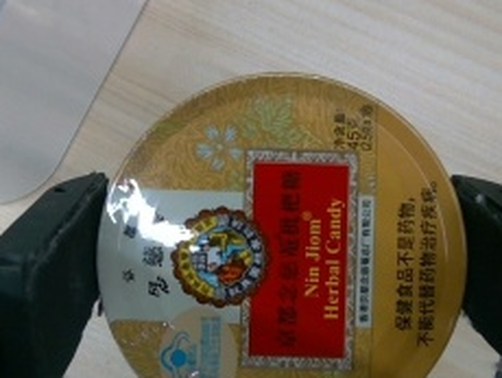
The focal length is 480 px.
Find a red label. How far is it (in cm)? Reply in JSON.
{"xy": [297, 191], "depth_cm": 7.7}
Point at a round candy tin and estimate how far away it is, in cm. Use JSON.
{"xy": [282, 269], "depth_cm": 7.6}
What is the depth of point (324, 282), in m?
0.076
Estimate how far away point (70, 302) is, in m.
0.075
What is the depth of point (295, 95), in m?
0.079
